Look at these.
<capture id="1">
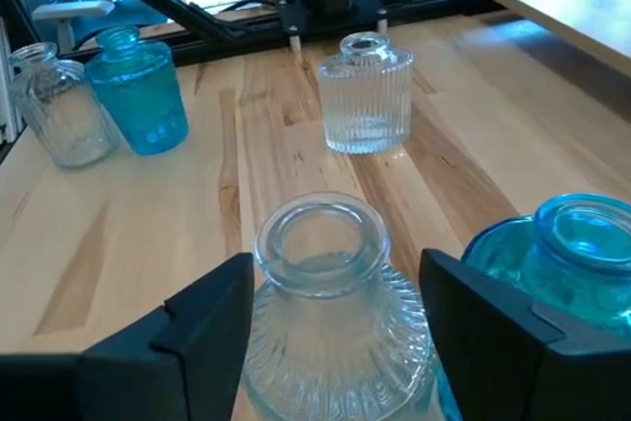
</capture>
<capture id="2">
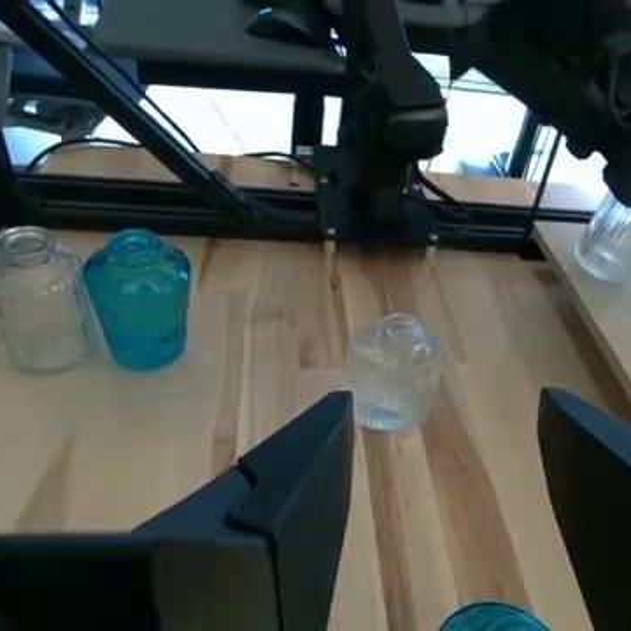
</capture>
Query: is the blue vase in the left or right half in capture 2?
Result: left
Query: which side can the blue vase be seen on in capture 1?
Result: left
